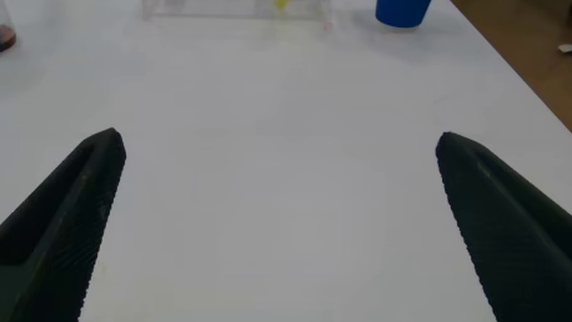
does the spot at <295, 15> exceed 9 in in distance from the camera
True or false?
True
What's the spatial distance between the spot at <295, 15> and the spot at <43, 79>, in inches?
12.1 in
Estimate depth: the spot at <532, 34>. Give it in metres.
2.300 m
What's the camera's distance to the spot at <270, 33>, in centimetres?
49.4 cm
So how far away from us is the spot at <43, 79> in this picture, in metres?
0.389 m
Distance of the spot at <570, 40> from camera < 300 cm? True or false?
True
